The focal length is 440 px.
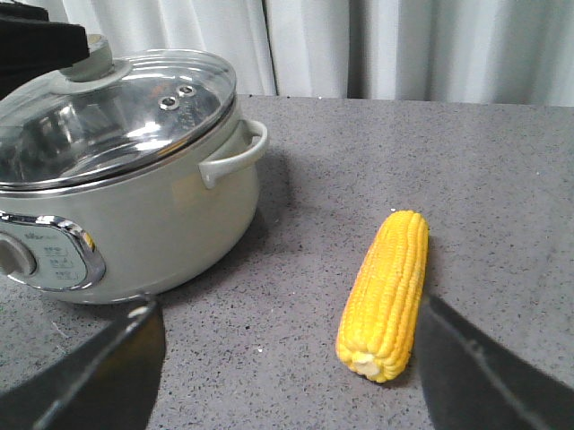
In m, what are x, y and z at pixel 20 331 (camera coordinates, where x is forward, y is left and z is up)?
(0.380, 0.232, -0.109)

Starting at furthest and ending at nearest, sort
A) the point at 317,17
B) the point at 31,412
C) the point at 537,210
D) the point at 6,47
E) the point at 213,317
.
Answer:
1. the point at 317,17
2. the point at 537,210
3. the point at 213,317
4. the point at 6,47
5. the point at 31,412

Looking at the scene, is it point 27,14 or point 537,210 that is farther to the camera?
point 537,210

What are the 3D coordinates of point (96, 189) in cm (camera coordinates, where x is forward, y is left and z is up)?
(30.3, 13.3, 1.1)

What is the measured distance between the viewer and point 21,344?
370 millimetres

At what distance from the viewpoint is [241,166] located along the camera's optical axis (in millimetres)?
339

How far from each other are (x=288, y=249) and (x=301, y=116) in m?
0.266

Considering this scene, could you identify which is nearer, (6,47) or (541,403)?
(541,403)

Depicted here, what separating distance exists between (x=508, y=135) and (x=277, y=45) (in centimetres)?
34.6

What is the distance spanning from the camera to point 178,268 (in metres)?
0.367

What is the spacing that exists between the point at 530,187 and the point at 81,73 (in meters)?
0.433

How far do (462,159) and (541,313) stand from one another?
0.215 m

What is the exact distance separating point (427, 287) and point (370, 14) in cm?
41.3

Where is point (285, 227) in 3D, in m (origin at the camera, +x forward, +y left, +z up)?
(0.449, 0.005, -0.023)

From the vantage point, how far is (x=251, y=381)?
32.1 cm

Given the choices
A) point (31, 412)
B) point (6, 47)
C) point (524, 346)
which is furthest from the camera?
point (524, 346)

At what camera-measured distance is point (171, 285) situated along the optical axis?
376 mm

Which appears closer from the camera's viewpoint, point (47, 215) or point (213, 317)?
point (47, 215)

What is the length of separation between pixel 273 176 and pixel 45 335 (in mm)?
280

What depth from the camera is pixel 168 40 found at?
71.6 cm

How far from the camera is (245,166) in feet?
1.117

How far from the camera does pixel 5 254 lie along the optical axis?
322 mm

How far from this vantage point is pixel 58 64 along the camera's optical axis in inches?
11.70
